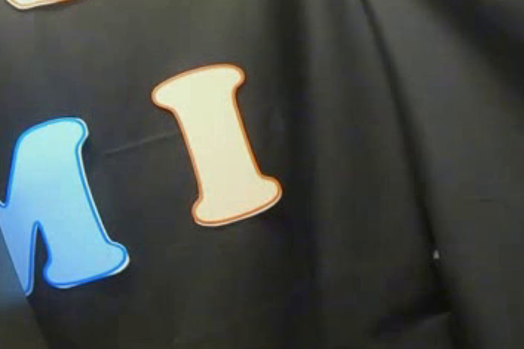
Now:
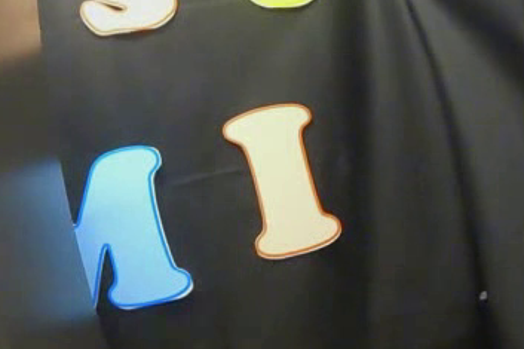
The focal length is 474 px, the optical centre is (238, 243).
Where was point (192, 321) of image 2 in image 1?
[130, 296]
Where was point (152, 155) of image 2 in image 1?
[78, 126]
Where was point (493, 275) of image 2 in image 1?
[445, 233]
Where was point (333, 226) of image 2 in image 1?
[273, 188]
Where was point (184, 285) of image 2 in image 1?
[120, 259]
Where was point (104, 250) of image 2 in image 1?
[35, 228]
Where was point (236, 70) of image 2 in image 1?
[165, 34]
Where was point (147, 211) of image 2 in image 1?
[77, 185]
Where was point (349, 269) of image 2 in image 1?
[294, 232]
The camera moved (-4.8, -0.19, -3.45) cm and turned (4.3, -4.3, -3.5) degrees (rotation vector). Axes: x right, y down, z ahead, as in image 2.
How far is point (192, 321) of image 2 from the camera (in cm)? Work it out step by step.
In image 1: (130, 296)
Lens distortion: too large to triangulate
Estimated depth ≈ 84.9 cm
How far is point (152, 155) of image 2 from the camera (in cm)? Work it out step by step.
In image 1: (78, 126)
Lens distortion: too large to triangulate
Estimated depth ≈ 81.4 cm
